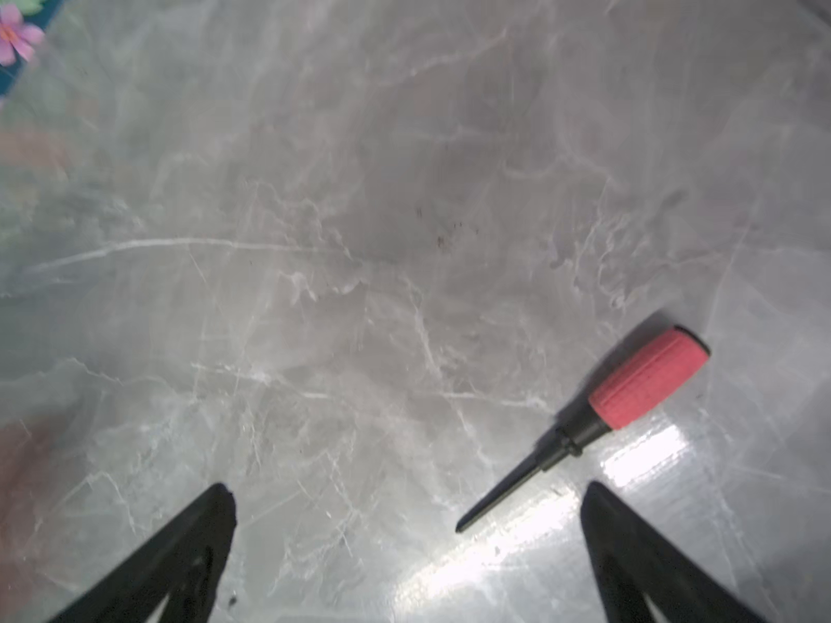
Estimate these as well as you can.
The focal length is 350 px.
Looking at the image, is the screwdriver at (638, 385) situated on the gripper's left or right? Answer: That's right.
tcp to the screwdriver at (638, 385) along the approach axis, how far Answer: It's 2.7 in.
